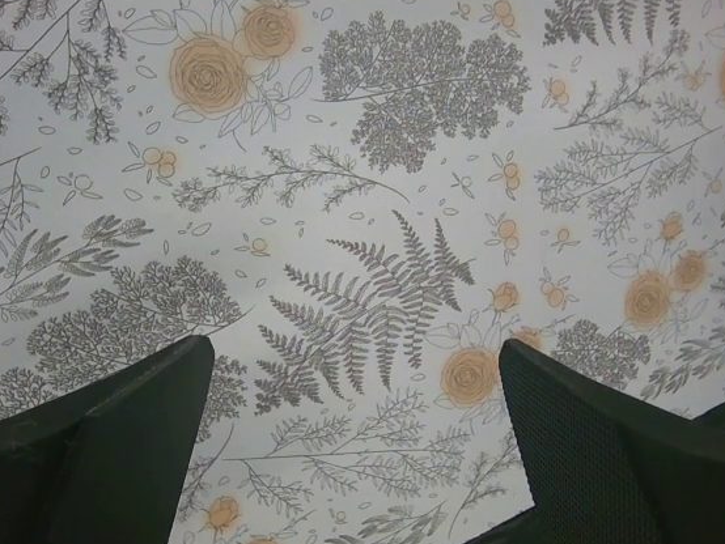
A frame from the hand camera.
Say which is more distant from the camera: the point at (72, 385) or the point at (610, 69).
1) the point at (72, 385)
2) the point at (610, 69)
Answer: 2
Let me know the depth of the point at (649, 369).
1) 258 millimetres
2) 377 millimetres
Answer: 2
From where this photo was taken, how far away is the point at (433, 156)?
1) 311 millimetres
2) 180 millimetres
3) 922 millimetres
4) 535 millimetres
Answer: 1
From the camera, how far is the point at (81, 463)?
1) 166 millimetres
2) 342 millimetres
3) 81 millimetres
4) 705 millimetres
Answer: 3
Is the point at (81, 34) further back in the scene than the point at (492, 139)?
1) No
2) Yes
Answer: 1
